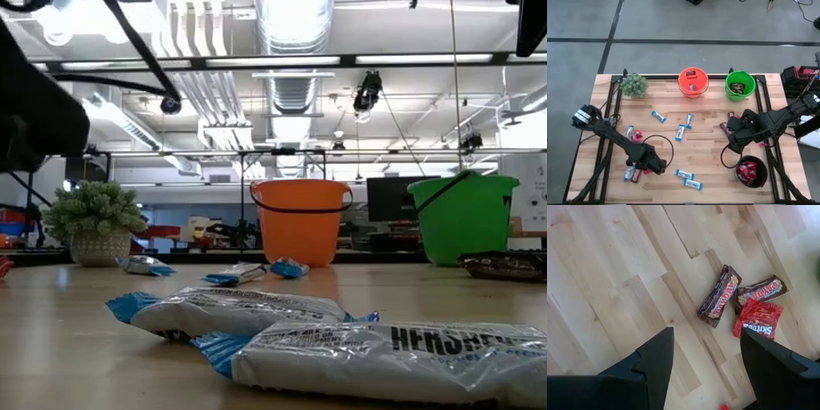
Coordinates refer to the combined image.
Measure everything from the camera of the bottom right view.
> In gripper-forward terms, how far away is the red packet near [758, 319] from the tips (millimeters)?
Roughly 195 millimeters.
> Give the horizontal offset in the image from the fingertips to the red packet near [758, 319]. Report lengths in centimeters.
Roughly 9.9 centimeters to the right.
